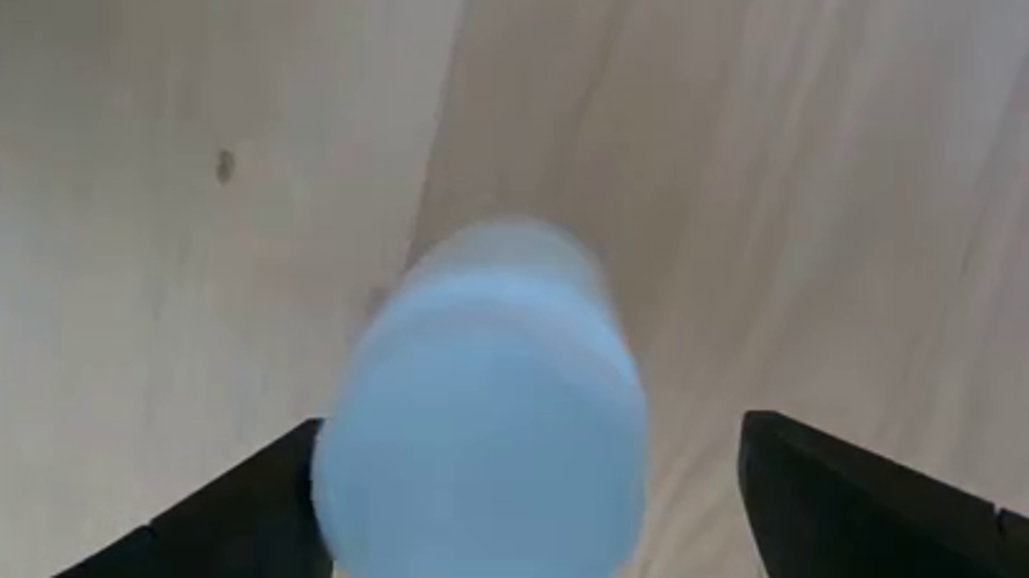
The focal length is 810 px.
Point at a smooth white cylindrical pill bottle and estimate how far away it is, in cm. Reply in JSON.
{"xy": [484, 434], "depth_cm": 8.1}
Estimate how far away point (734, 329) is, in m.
0.150
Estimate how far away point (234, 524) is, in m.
0.074
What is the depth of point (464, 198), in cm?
14.9
